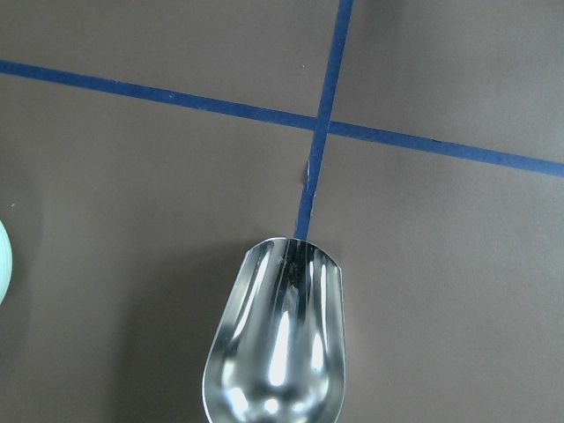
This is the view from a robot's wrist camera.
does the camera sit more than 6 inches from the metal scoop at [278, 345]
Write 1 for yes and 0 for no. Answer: 1
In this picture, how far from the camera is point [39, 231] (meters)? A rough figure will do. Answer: Approximately 0.32 meters.
